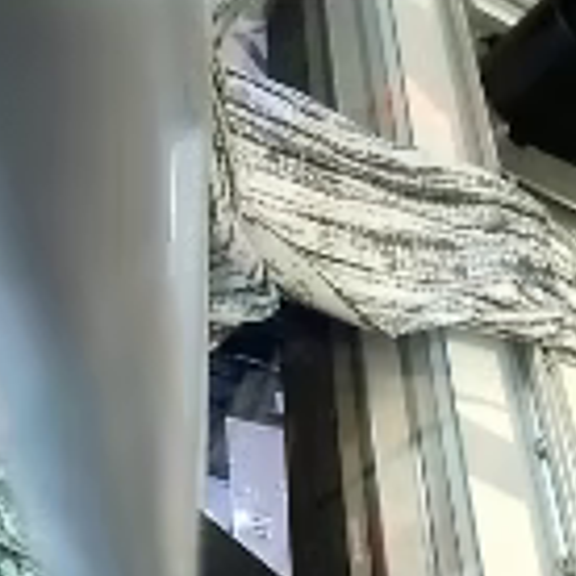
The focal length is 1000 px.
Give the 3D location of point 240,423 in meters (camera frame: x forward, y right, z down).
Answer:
(0.435, -0.021, 0.059)

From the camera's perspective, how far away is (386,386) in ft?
1.61

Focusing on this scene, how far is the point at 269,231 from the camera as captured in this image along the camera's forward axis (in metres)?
0.49

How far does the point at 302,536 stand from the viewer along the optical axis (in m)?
0.42

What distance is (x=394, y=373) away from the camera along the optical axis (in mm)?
499

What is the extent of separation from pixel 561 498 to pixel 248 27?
0.32 m

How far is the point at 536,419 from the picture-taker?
51.0 centimetres

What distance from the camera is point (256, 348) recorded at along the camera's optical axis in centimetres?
46.5

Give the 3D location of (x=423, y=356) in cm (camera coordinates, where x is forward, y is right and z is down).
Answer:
(50.7, 6.8, 3.5)

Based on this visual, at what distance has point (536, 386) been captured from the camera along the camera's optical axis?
0.52 meters

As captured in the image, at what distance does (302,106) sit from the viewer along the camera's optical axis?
1.831 ft

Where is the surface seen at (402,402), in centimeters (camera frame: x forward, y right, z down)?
(49.0, 5.6, 5.6)

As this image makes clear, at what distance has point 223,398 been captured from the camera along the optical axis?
43.7cm
